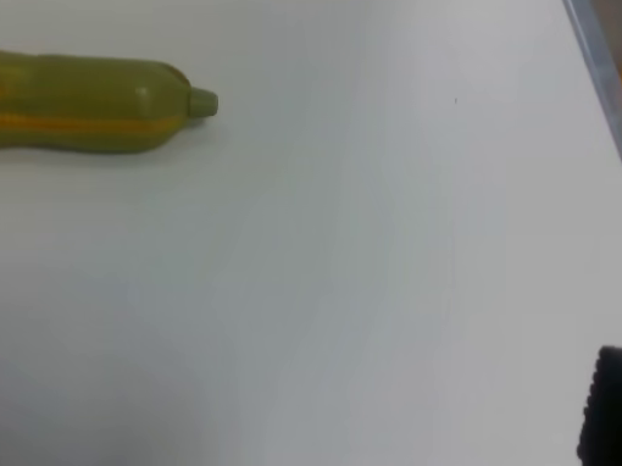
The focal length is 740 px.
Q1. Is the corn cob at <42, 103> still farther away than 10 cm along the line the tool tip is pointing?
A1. Yes.

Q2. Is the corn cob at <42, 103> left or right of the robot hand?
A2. Left.

